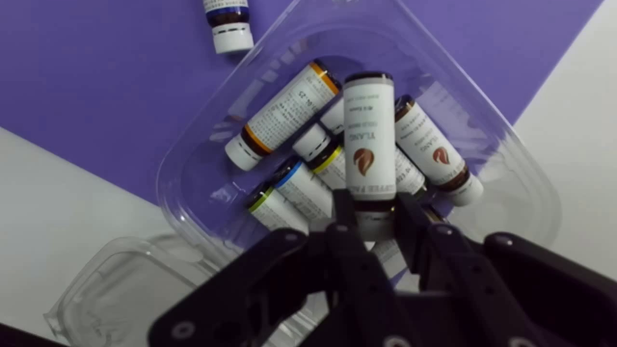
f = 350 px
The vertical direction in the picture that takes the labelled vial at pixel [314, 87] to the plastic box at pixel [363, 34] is up.
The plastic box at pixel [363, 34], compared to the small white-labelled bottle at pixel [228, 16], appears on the right side in the image.
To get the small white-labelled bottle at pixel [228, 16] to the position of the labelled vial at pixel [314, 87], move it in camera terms 4.6 centimeters to the right, 3.6 centimeters down and 0.8 centimeters forward.
